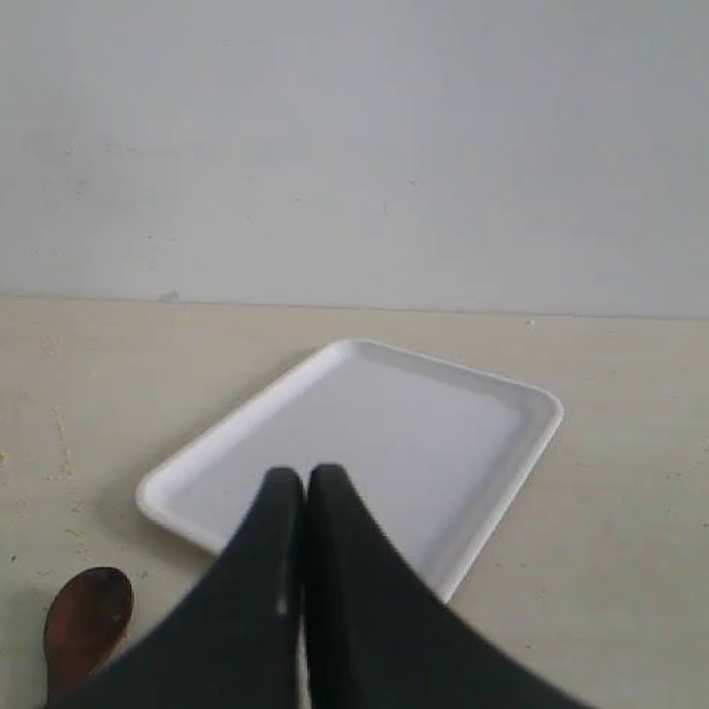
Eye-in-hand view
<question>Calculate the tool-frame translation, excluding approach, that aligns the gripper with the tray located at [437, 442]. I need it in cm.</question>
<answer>Right: 9.3 centimetres / down: 18.0 centimetres.</answer>
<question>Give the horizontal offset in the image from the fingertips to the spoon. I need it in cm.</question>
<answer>Left: 10.3 centimetres.</answer>
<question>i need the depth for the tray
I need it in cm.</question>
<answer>Approximately 50.1 centimetres.</answer>
